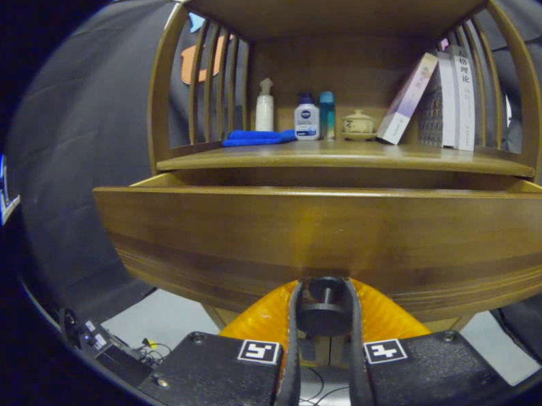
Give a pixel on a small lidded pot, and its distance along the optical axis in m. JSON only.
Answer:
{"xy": [358, 124], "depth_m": 0.420}

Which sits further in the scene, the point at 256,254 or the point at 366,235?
the point at 256,254

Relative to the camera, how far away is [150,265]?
0.21 metres

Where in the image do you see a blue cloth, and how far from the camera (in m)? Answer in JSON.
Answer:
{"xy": [258, 137], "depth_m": 0.444}

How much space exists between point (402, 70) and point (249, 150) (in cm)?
46.3

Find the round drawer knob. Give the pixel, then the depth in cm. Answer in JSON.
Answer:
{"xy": [324, 313], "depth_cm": 9.8}

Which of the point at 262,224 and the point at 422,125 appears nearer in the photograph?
the point at 262,224

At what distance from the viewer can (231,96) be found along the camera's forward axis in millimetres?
468

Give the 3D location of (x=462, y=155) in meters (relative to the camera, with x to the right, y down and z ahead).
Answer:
(0.264, -0.080, 0.214)

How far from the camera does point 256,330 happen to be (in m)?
0.08

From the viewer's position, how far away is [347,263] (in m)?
0.13

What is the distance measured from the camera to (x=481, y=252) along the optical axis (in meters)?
0.10

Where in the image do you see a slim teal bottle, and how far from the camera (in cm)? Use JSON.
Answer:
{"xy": [327, 115], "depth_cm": 48.2}

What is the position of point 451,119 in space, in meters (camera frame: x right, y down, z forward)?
(0.322, -0.183, 0.274)

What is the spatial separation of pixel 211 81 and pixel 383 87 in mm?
413

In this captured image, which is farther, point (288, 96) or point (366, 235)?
point (288, 96)

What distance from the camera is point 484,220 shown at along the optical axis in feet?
0.29

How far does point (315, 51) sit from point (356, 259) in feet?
1.96

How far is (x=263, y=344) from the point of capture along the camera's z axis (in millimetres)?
66

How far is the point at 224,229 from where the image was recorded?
0.15 m

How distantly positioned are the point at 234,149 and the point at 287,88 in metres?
0.29

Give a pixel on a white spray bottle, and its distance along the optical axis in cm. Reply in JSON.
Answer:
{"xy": [265, 107], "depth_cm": 50.5}
